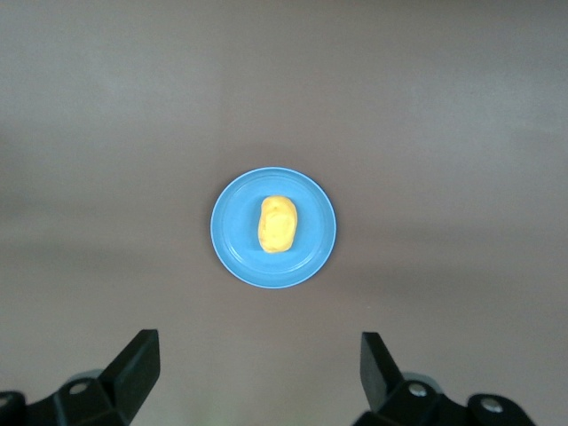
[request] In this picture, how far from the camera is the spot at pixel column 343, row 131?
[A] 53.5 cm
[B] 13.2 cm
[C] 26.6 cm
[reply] [A]
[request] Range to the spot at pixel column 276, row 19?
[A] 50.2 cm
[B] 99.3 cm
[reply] [A]
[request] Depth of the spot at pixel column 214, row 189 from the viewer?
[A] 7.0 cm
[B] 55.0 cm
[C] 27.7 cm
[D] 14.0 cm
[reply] [B]
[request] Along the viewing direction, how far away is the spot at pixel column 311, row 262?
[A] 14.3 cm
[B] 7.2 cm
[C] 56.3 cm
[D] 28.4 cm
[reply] [C]
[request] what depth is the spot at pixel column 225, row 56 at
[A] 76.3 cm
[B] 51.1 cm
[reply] [B]
